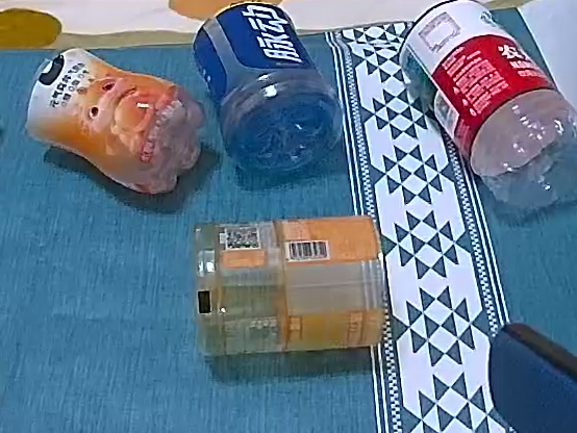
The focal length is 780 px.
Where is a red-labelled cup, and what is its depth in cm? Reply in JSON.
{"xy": [500, 92], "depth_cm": 39.6}
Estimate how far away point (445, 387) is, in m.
0.339
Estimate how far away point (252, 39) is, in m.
0.426
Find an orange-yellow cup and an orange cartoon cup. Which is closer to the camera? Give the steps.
Orange-yellow cup: at (292, 284), depth ≈ 32.0 cm
Orange cartoon cup: at (120, 118), depth ≈ 39.5 cm
Compare the depths: 32.0 < 39.5
Answer: orange-yellow cup
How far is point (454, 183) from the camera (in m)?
0.428
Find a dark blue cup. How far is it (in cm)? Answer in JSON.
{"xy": [271, 86], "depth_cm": 39.7}
